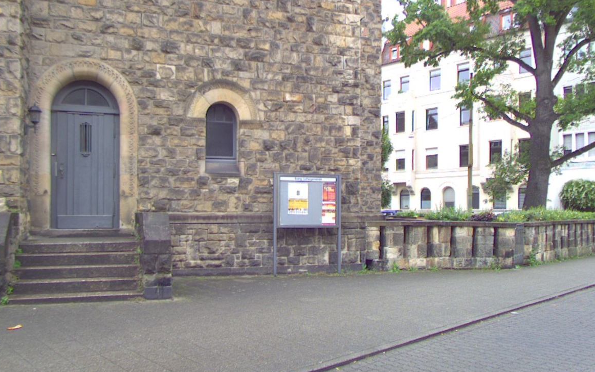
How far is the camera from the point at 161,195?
9599 millimetres

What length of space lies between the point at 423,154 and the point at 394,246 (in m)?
39.9

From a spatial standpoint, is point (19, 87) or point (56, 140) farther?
point (56, 140)

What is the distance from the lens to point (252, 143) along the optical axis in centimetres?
1030

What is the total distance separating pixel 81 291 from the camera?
23.3ft

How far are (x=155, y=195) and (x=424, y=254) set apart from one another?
6029mm

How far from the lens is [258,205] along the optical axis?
33.7 ft

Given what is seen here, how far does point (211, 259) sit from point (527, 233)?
833 cm

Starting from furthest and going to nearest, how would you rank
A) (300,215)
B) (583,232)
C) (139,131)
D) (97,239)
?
1. (583,232)
2. (300,215)
3. (139,131)
4. (97,239)

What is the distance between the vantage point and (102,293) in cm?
716

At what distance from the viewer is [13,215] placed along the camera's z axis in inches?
290

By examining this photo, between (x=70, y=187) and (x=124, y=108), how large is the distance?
175 cm

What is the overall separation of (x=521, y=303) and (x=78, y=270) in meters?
6.74

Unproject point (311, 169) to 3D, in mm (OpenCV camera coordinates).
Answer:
(277, -326, 10743)

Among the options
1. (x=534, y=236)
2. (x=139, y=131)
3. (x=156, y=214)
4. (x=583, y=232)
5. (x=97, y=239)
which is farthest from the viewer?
(x=583, y=232)

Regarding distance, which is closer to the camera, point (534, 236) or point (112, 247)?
point (112, 247)

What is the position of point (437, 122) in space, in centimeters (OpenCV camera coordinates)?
(1422, -620, 5349)

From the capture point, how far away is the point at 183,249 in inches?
378

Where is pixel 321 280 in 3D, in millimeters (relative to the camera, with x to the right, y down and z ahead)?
(429, 1679, 9351)

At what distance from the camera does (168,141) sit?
971 cm

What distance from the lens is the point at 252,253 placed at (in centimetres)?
1008

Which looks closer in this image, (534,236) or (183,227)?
(183,227)

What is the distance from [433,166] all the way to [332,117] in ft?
132
